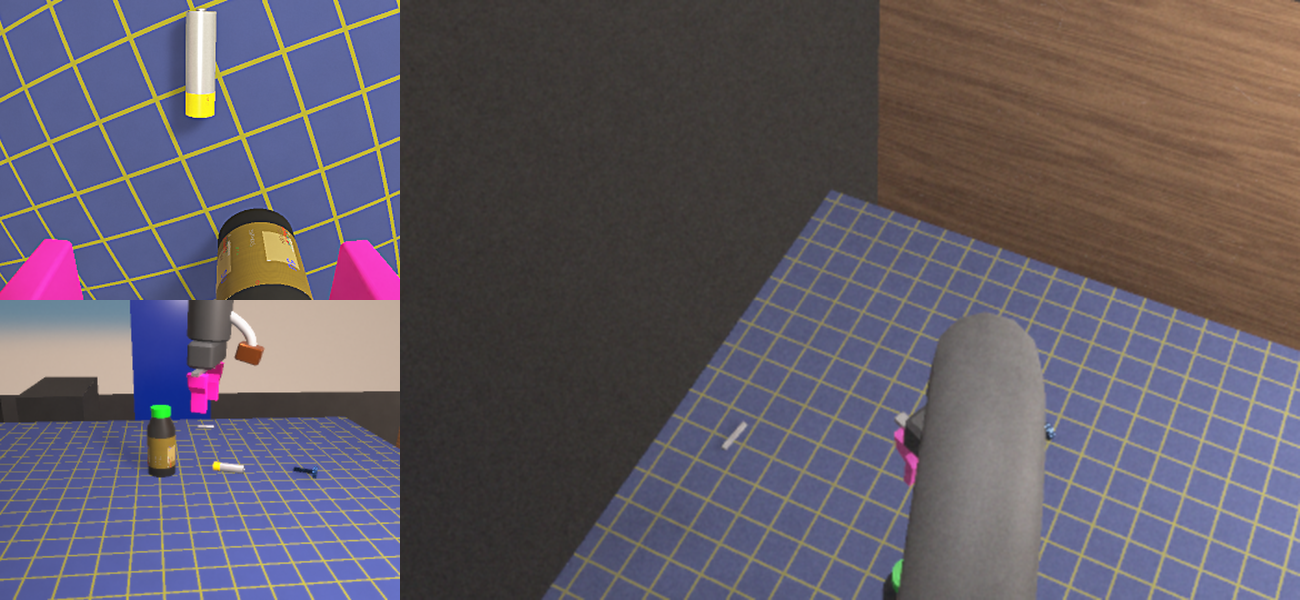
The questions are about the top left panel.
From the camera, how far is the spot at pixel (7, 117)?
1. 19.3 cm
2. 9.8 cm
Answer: 1
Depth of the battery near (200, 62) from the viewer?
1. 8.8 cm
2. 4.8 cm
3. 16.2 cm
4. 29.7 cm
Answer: 3
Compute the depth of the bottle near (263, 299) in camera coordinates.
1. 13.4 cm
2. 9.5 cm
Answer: 1
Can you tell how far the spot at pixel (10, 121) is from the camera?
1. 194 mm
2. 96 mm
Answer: 1
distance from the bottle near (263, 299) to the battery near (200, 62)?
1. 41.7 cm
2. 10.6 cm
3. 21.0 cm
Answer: 2
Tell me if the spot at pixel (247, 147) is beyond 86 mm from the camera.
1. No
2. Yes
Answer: 2
